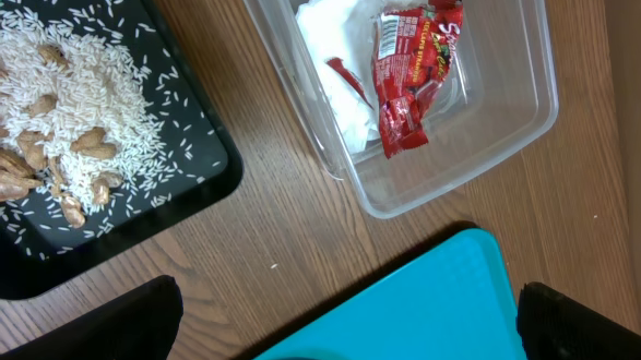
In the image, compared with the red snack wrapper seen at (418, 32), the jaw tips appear lower.
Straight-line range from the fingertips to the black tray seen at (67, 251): 28.6 centimeters.
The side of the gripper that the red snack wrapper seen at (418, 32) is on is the right.
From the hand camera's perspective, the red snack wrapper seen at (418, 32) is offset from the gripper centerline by 4.9 centimeters up.
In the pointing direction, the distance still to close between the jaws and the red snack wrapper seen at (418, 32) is 21.6 centimeters.
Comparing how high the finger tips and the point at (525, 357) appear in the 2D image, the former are higher.
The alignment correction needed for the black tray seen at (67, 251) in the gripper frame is 22.2 centimeters left and 10.5 centimeters down.
